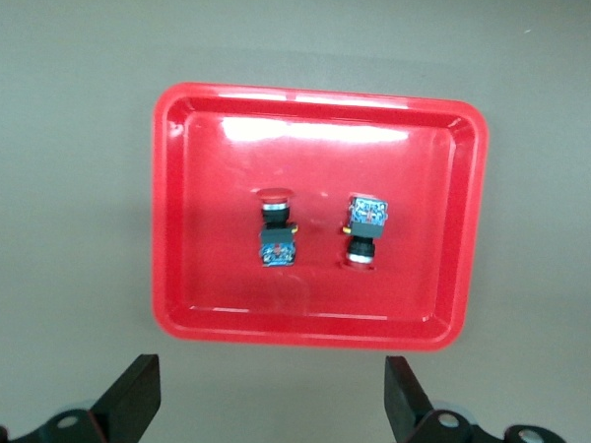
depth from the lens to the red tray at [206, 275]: 418 millimeters.
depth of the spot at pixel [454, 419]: 103 millimeters.
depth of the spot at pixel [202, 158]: 398 millimeters.
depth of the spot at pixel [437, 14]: 379 millimeters.
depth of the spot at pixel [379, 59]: 386 millimeters.
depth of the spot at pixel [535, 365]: 443 millimeters.
